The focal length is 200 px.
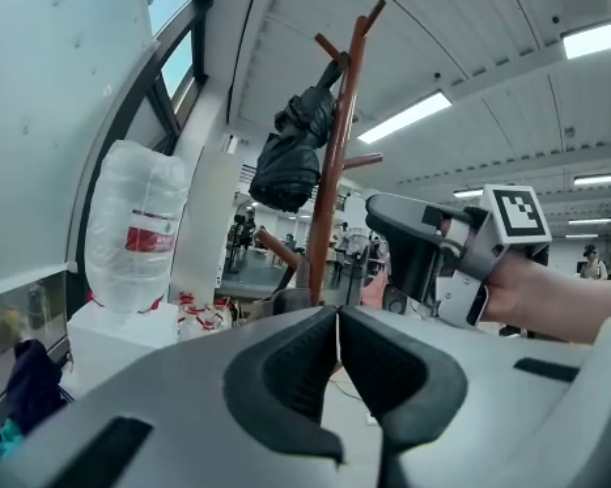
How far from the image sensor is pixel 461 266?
0.470 feet

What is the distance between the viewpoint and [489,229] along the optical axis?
128 mm

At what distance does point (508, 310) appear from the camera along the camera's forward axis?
12.4 cm

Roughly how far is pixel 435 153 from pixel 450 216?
3.32 metres

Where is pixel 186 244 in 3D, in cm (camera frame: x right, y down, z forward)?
(-109.3, 2.7, 173.6)

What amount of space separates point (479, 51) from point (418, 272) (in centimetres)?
203.5

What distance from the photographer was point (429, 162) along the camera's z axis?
2.81 metres

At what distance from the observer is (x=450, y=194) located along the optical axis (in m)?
3.40

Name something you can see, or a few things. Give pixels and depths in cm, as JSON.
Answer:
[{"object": "brown wooden coat rack", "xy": [334, 179], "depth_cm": 28.5}, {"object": "folded black umbrella", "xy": [287, 153], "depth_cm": 25.0}]

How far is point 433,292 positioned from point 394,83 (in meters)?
2.21

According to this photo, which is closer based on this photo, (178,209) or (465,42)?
(178,209)

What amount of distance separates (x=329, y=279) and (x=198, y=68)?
188.63 inches

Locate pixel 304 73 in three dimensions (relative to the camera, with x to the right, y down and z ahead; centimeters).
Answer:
(-7.6, -179.3, 164.3)

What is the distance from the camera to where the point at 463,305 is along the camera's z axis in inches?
5.58

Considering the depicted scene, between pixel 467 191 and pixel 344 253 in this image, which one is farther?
pixel 344 253

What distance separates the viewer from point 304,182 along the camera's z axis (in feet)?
0.83

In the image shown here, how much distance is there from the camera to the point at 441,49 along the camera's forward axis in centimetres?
87.3

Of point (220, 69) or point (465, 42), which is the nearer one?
point (465, 42)
